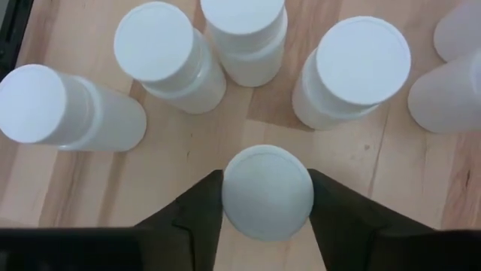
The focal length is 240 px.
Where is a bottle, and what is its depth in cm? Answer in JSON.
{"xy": [62, 112], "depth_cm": 10.6}
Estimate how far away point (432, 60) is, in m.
0.159
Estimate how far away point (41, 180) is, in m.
0.179
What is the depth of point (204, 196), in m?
0.077
